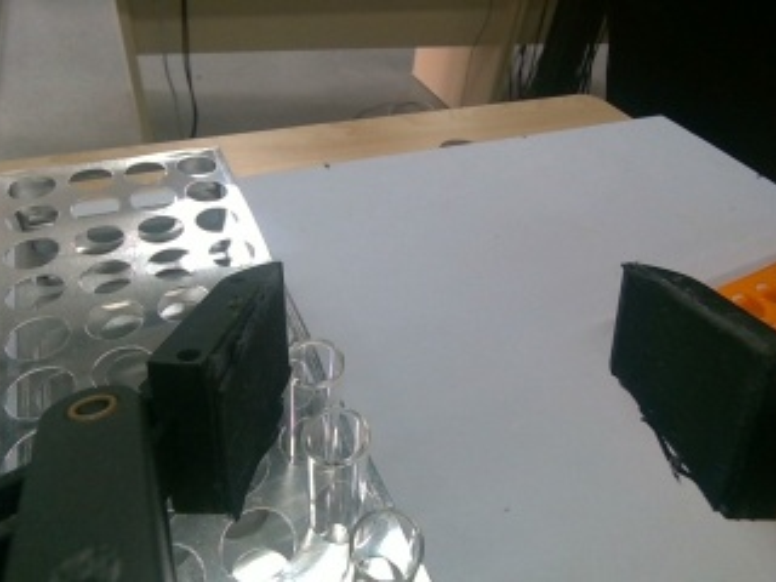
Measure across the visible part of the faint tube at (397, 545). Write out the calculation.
Actual span: about 2.0 cm
Endpoints: (350, 545), (423, 545)
Apparent span = 423 - 350 = 73 px
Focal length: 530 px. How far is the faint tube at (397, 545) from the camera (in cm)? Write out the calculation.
Distance = focal length * actual span / apparent span = 530 * 2.0 / 73 = 14.5 cm
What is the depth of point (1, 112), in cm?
167.1
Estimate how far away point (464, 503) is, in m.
0.230
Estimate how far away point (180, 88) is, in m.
1.743
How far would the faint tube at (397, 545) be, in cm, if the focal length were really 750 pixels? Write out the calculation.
Distance = focal length * actual span / apparent span = 750 * 2.0 / 73 = 20.5 cm
